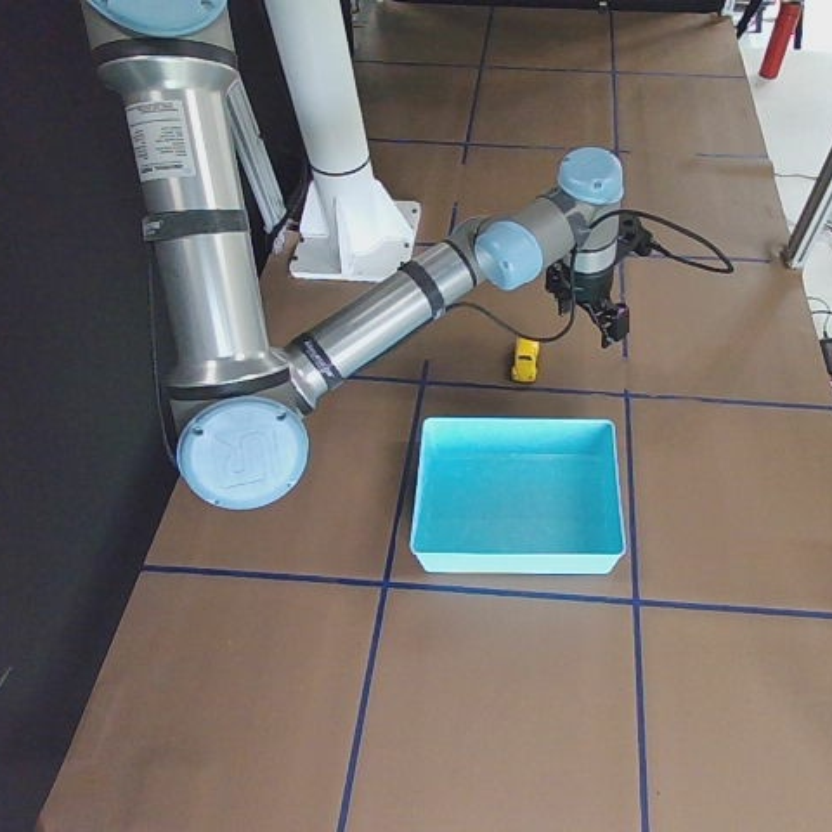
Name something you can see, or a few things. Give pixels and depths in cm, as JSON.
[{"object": "white support column", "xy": [351, 227], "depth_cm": 137.1}, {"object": "red fire extinguisher", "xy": [786, 26], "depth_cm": 196.1}]
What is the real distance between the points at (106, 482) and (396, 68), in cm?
148.1
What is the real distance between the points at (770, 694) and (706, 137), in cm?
140.9
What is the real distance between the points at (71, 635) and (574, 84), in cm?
181.0
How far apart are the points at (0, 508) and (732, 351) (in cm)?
124.0
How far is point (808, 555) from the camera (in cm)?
105.4
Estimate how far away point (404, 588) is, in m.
1.021
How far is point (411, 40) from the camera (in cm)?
205.0
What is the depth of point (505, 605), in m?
1.003
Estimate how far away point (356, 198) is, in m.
1.331
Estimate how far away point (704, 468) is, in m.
1.147
